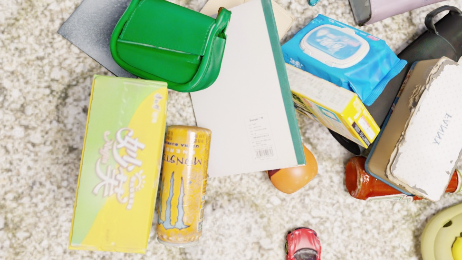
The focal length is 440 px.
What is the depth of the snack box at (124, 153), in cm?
48.3
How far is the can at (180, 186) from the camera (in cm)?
55.7
